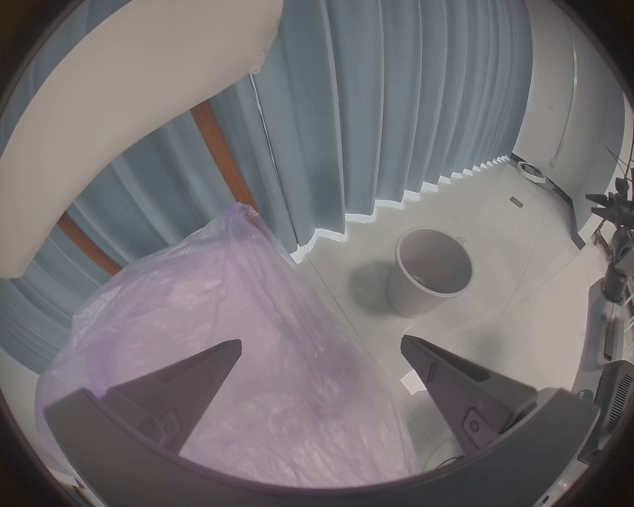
estimated depth of the surface at <230, 112>:
325 mm.
closest to lens, the surface at <379, 179> or the surface at <286, 151>:
The surface at <286, 151>.
point-to-point distance the surface at <373, 107>–the surface at <379, 179>:
391 mm.
measured distance the surface at <258, 190> to the surface at <221, 136>:
326 mm.
direct distance the surface at <456, 254>–the surface at <286, 151>:
587 mm.
